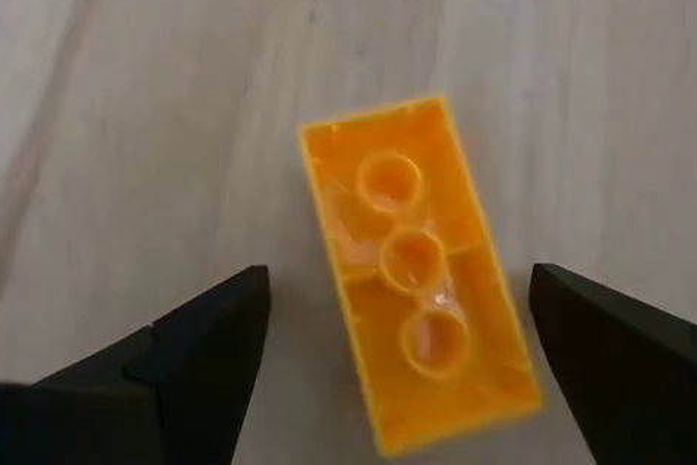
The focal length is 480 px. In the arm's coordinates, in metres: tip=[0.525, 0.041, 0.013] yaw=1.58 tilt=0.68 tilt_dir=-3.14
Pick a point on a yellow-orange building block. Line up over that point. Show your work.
Yellow-orange building block: pixel (416, 273)
Going straight down, the gripper lands at: (395, 282)
Gap right in the picture: about 0.003 m
Gap up in the picture: about -0.001 m
Picture right, in the arm's axes = (cos(yaw), sin(yaw)) = (cos(1.58), sin(1.58)) = (-0.009, 1.000)
Picture up, in the arm's axes = (-sin(yaw), cos(yaw)) = (-1.000, -0.009)
Move = gap right * picture right + gap up * picture up = 0.003 * (-0.009, 1.000) + (-0.001) * (-1.000, -0.009) = (0.001, 0.003) m
Goal = tip + move = (0.525, 0.041) + (0.001, 0.003) = (0.526, 0.044) m
Length of the move = sqrt(0.001^2 + 0.003^2) = 0.003 m
Lined up already (within 0.02 m)? 0.003 < 0.02, so yes
